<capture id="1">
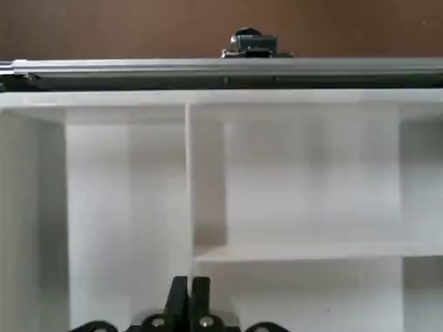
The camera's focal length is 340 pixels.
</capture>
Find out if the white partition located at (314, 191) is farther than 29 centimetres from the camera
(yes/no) no
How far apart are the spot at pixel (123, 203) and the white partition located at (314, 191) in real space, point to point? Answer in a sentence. The estimated distance from the white partition located at (314, 191) to the spot at pixel (123, 203) is 10.1 centimetres.
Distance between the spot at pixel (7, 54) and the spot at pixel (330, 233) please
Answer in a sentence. distance from the spot at pixel (7, 54) to the spot at pixel (330, 233) is roughly 27.0 centimetres
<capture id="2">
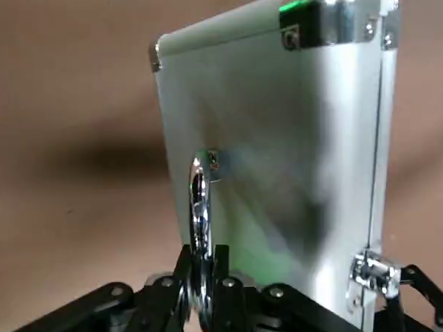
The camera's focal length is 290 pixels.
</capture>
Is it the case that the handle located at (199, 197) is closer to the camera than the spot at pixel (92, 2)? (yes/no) yes
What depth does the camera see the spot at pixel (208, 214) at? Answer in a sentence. In this image, the depth of the spot at pixel (208, 214) is roughly 14.3 centimetres.
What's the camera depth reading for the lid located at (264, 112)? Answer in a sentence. Judging by eye, the lid located at (264, 112) is 13.4 centimetres from the camera.
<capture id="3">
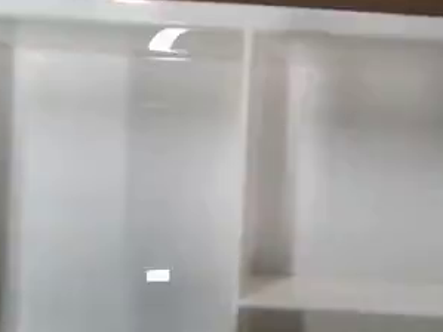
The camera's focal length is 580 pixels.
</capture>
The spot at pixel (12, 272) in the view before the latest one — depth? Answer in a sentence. Along the camera's viewing axis, the spot at pixel (12, 272) in the view before the latest one is 42.0 centimetres out.
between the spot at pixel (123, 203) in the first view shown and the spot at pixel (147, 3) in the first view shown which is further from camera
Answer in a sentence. Of the spot at pixel (123, 203) in the first view shown and the spot at pixel (147, 3) in the first view shown, the more distant from the viewpoint is the spot at pixel (147, 3) in the first view shown.
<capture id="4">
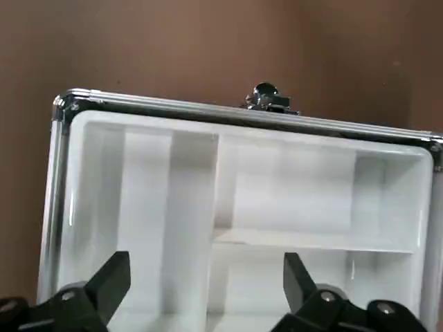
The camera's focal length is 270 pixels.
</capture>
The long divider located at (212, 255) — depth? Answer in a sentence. From where the picture was taken, the long divider located at (212, 255) is about 19.3 centimetres away.
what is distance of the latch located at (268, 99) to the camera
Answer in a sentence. Looking through the camera, the latch located at (268, 99) is about 16.6 centimetres away.
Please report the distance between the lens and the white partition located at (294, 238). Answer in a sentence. The white partition located at (294, 238) has a depth from the camera of 19.2 centimetres.
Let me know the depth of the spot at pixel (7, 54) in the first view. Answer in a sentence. Seen from the camera, the spot at pixel (7, 54) in the first view lies at a depth of 26.3 centimetres.
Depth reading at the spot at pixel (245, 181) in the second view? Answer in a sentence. In camera coordinates, the spot at pixel (245, 181) in the second view has a depth of 15.6 centimetres.
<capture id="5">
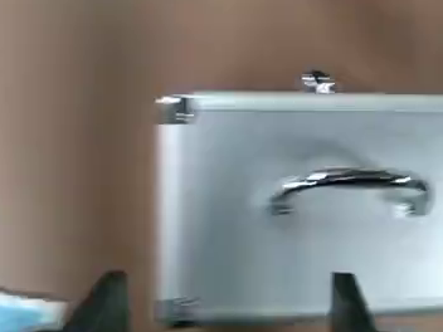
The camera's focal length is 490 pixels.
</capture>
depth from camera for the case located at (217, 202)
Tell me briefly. The case located at (217, 202) sits 32.6 centimetres from the camera.
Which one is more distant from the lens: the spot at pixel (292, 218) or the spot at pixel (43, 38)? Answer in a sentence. Of the spot at pixel (292, 218) and the spot at pixel (43, 38), the more distant from the viewpoint is the spot at pixel (43, 38).
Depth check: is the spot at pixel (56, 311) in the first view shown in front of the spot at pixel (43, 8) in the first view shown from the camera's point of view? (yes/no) yes
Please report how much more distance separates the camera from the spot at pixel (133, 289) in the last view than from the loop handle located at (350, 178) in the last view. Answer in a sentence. From the viewpoint, the spot at pixel (133, 289) in the last view is farther than the loop handle located at (350, 178) in the last view by approximately 15.6 centimetres.
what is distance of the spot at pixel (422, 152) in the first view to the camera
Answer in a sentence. The spot at pixel (422, 152) in the first view has a depth from the camera of 18.4 centimetres.
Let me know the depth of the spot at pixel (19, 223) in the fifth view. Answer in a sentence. The spot at pixel (19, 223) in the fifth view lies at roughly 47.1 centimetres from the camera.
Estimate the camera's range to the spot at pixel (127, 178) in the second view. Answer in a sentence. The picture puts the spot at pixel (127, 178) in the second view at a depth of 38.6 centimetres.
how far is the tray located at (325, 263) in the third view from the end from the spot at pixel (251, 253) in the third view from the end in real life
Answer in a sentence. The segment joining the spot at pixel (251, 253) in the third view from the end and the tray located at (325, 263) in the third view from the end has a length of 2.2 centimetres.
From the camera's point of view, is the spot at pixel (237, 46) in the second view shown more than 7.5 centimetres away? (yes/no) yes
